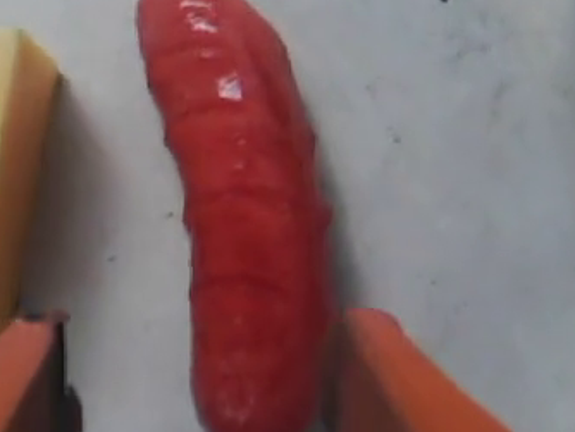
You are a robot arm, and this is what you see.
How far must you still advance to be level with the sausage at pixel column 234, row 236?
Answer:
1.4 in
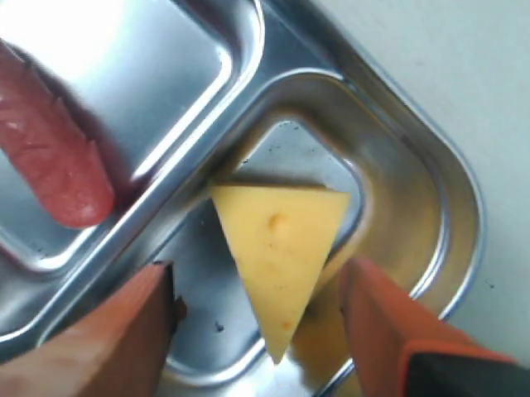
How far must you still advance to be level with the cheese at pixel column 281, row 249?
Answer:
1.3 in
